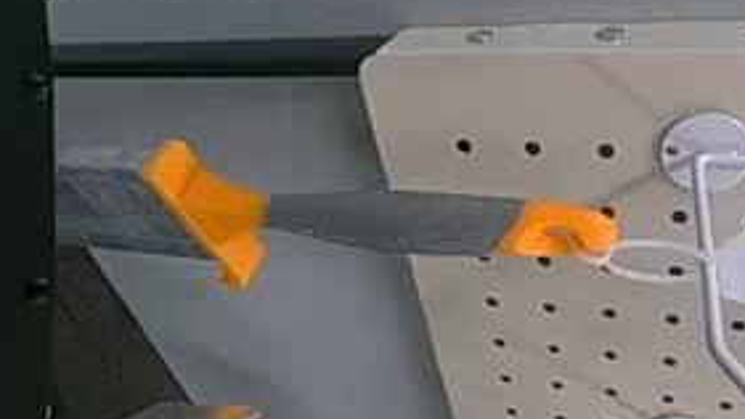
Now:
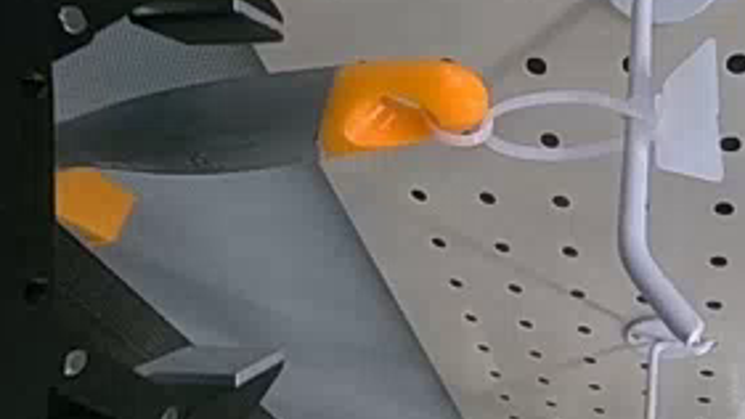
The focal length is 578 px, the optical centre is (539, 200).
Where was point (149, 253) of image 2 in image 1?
[207, 339]
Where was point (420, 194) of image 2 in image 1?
[493, 301]
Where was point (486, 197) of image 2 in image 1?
[548, 307]
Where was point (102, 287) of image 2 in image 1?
[148, 370]
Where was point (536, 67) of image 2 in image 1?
[608, 213]
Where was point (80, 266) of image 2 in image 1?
[136, 348]
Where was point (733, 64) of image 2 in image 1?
out of view
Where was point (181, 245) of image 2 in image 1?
[242, 333]
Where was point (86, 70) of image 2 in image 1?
hidden
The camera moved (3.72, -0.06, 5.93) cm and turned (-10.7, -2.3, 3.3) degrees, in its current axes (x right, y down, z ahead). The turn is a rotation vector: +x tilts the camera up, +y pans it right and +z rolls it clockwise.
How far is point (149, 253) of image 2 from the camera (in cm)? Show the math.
Same point in image 1: (207, 339)
Lens distortion: small
Without the rotation = (207, 339) rotated by (10.7, 2.3, -3.3) degrees = (251, 244)
Shift in x = 251 - 149 = 102 px
Pixels from centre = 251 - 539 = -288 px
Depth = (focal length * move right - pixels from centre * move ahead) / shift = (578 * 3.72 - (-288) * 5.93) / 102 = (2150.16 - (-1707.84)) / 102 = 3858 / 102 = 37.8 cm
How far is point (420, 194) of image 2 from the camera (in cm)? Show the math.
Same point in image 1: (493, 301)
Lens distortion: small
Without the rotation = (493, 301) rotated by (10.7, 2.3, -3.3) degrees = (520, 194)
Shift in x = 520 - 420 = 100 px
Pixels from centre = 520 - 539 = -19 px
Depth = (focal length * move right - pixels from centre * move ahead) / shift = (578 * 3.72 - (-19) * 5.93) / 100 = (2150.16 - (-112.67)) / 100 = 2262.83 / 100 = 22.6 cm
